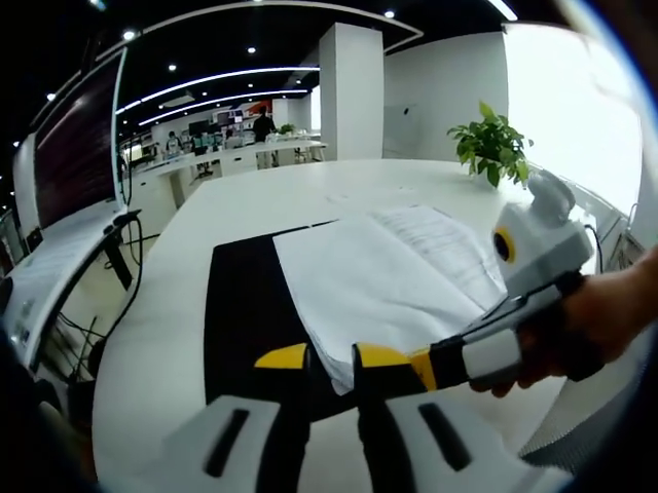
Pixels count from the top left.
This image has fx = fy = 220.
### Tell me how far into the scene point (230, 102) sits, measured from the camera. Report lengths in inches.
approximately 198 in

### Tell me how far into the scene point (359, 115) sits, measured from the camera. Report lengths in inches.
approximately 101 in

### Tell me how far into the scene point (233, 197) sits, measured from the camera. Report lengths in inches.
approximately 24 in

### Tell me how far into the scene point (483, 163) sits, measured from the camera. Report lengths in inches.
approximately 26 in

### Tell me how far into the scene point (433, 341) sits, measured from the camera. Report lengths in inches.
approximately 7 in

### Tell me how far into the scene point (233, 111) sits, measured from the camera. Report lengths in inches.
approximately 155 in

